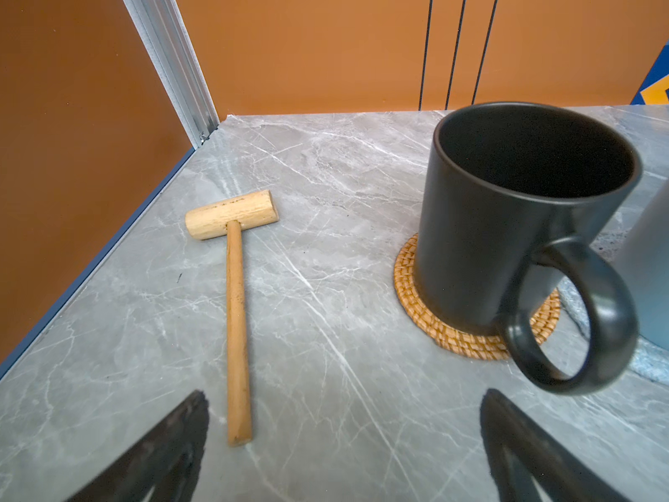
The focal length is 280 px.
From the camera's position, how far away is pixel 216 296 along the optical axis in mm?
217

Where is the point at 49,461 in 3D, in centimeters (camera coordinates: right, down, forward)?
(-15.2, 10.5, 15.9)

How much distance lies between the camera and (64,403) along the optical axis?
17.9cm

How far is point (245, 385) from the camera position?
161 millimetres

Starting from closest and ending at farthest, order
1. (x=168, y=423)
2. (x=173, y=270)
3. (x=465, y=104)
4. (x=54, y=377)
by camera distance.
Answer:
1. (x=168, y=423)
2. (x=54, y=377)
3. (x=173, y=270)
4. (x=465, y=104)

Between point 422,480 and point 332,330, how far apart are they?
0.09 meters

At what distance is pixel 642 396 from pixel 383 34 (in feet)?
1.33

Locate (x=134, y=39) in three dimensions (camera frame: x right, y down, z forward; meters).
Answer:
(-0.246, -0.245, 0.354)

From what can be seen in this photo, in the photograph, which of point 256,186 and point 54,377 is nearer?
point 54,377

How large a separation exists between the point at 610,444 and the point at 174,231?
1.093 ft

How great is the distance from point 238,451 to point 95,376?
11.0 cm

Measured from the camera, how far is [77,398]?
0.18 metres

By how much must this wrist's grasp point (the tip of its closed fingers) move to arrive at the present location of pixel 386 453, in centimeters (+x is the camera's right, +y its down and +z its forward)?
(2.3, 4.6, 4.7)

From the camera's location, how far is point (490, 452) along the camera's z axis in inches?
3.50

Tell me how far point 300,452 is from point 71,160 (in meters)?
0.34

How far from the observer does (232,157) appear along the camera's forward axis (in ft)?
1.15

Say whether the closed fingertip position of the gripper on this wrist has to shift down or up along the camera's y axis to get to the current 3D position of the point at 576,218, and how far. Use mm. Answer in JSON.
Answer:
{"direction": "up", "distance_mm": 61}

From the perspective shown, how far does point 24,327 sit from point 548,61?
2.057ft

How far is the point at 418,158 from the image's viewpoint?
306 millimetres

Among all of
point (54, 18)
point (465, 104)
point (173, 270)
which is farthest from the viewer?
point (465, 104)

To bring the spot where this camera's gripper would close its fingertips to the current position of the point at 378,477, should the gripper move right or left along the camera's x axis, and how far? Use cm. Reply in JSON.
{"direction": "right", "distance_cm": 1.9}

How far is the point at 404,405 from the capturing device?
0.15m

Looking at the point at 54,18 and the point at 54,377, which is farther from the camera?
the point at 54,18

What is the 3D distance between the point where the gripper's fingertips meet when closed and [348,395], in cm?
7.2

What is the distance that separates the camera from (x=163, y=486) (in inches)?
3.23

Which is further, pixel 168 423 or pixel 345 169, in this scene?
pixel 345 169

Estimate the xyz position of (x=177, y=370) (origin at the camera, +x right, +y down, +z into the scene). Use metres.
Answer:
(-0.098, 0.070, 0.183)
